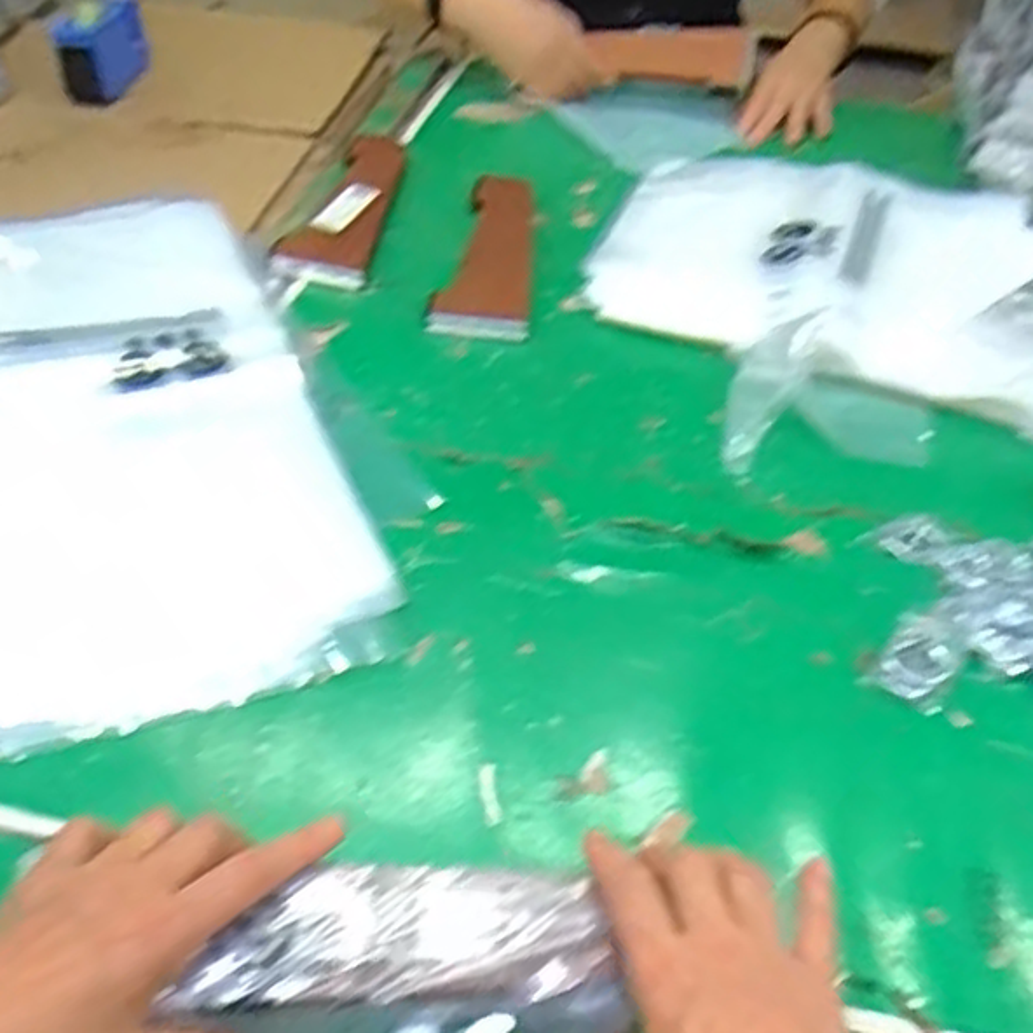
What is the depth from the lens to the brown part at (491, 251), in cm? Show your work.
Opposite edges: (493, 175), (476, 337)
True size across the view ~ 14.3 cm
Size in pixels = sqrt((493 - 476)**2 + (337 - 175)**2) = 163 px
Focal length ~ 1070 px
Distance = focal length * true size / size in pixels = 1070 * 14.3 / 163 = 93.9 cm
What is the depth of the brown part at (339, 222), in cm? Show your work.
Opposite edges: (365, 135), (315, 282)
True size across the view ~ 14.5 cm
Size in pixels = sqrt((365 - 315)**2 + (282 - 135)**2) = 155 px
Distance = focal length * true size / size in pixels = 1070 * 14.5 / 155 = 100.1 cm
